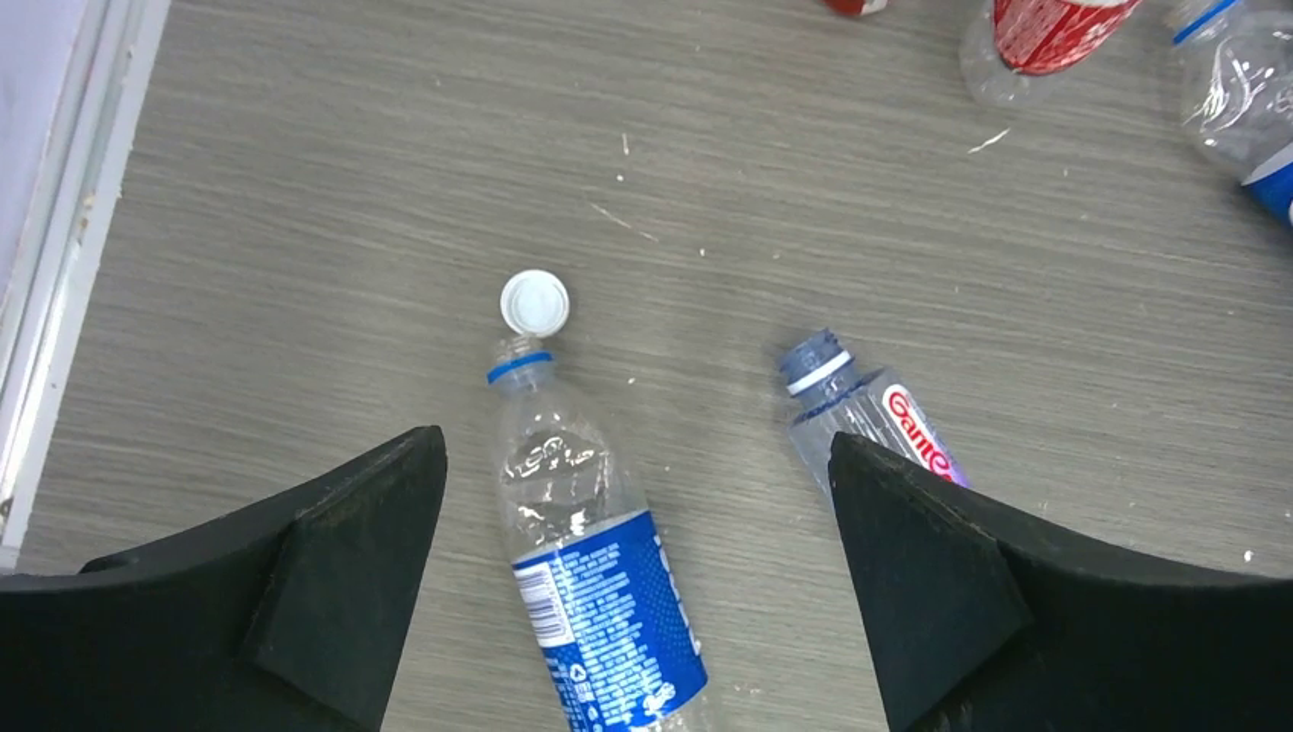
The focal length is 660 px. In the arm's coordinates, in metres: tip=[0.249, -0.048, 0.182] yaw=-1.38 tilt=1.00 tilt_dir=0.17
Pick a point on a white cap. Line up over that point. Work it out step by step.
White cap: pixel (535, 301)
Going straight down, the gripper lands at: (624, 450)
Gap right in the image ≈ -0.042 m
Gap up in the image ≈ 0.070 m
Image right, in the arm's axes = (cos(yaw), sin(yaw)) = (cos(-1.38), sin(-1.38)) = (0.190, -0.982)
Image up, in the arm's axes = (-sin(yaw), cos(yaw)) = (0.982, 0.190)
Move = gap right * image right + gap up * image up = -0.042 * (0.190, -0.982) + 0.070 * (0.982, 0.190) = (0.061, 0.055) m
Target = tip + move = (0.249, -0.048) + (0.061, 0.055) = (0.310, 0.007) m
Length of the move = sqrt(0.061^2 + 0.055^2) = 0.082 m
Lined up before moving (within 0.02 m)? 0.082 >= 0.02, so no
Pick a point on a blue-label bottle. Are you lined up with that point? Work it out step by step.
Blue-label bottle: pixel (603, 595)
Going straight down, the gripper lands at: (624, 450)
Gap right in the image ≈ -0.009 m
Gap up in the image ≈ -0.057 m
Image right, in the arm's axes = (cos(yaw), sin(yaw)) = (cos(-1.38), sin(-1.38)) = (0.190, -0.982)
Image up, in the arm's axes = (-sin(yaw), cos(yaw)) = (0.982, 0.190)
Move = gap right * image right + gap up * image up = -0.009 * (0.190, -0.982) + (-0.057) * (0.982, 0.190) = (-0.058, -0.002) m
Target = tip + move = (0.249, -0.048) + (-0.058, -0.002) = (0.191, -0.050) m
Length of the move = sqrt((-0.058)^2 + (-0.002)^2) = 0.058 m
Lined up (within 0.02 m)? 0.058 >= 0.02, so no
